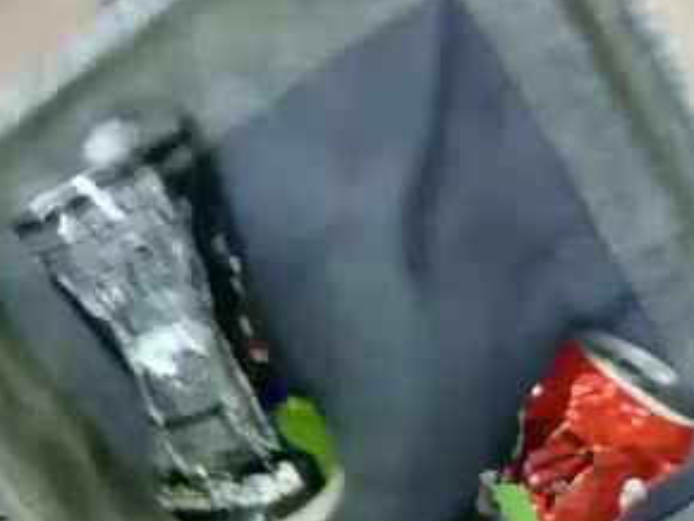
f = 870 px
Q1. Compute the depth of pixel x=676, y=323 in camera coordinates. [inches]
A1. 11.1

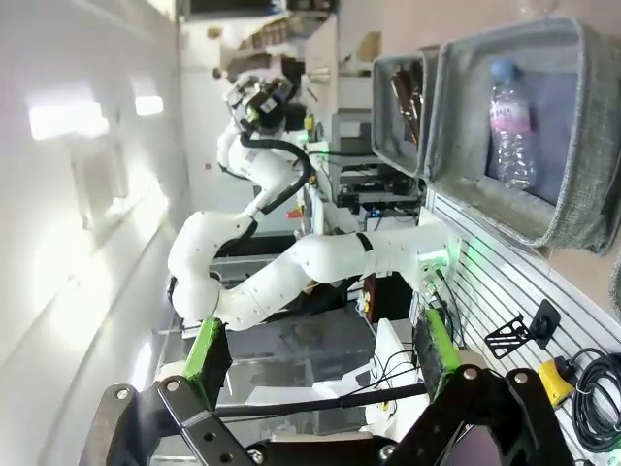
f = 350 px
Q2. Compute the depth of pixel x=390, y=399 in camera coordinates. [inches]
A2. 22.6

